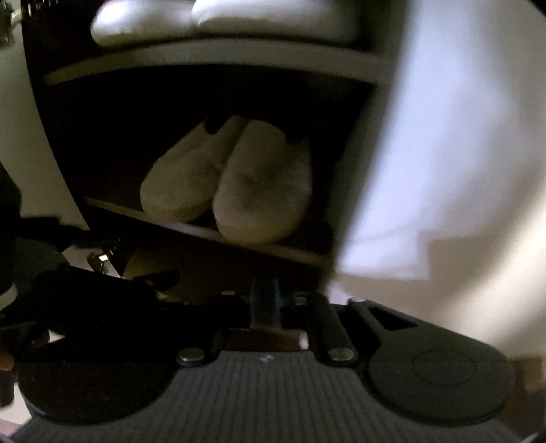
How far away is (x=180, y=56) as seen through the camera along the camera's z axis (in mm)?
164

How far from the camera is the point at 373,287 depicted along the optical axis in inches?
10.34

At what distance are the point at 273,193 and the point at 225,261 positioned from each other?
283mm

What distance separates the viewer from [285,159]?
0.319m

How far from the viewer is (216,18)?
0.461ft

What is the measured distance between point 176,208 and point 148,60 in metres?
0.174

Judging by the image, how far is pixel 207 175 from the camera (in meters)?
0.309

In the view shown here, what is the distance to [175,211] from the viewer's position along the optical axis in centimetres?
29.4

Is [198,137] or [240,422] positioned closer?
[240,422]

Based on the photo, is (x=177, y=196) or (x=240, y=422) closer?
(x=240, y=422)

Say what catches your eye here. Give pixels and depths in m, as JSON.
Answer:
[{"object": "shelf board", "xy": [293, 254], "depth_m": 0.294}]

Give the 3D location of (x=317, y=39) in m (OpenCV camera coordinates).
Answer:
(0.033, -0.124, 0.142)

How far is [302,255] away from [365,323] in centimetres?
21.8

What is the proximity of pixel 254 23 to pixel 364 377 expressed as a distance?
198 millimetres

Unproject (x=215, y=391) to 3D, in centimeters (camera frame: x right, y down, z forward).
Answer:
(-1.1, 3.6, 4.4)

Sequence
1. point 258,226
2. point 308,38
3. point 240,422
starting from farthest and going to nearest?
point 258,226 > point 308,38 > point 240,422

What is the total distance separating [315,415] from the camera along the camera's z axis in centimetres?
3.8

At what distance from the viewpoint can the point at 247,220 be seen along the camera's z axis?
27.5 cm
